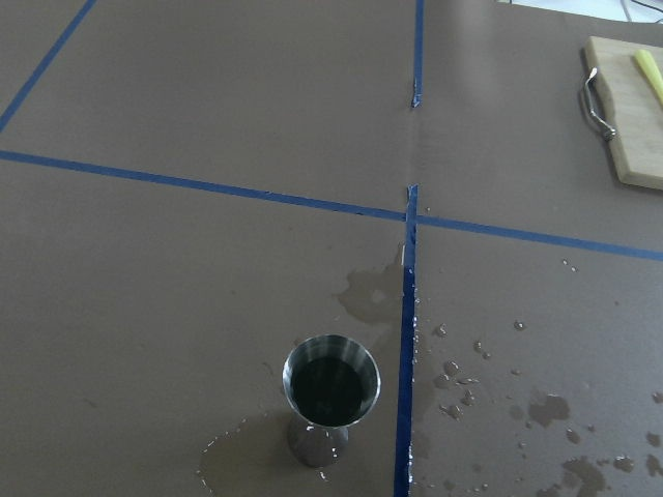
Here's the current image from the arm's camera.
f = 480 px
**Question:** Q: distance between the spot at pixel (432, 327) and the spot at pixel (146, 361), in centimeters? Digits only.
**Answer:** 21.8

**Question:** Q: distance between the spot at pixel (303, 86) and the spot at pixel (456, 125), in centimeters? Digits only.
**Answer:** 17.2

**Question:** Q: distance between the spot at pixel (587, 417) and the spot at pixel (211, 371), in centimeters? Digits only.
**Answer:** 27.8

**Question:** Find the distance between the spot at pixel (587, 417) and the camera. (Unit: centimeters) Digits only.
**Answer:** 35.3

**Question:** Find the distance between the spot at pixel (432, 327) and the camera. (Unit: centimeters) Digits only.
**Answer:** 38.3

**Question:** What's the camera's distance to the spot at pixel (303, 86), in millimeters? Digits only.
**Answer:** 531

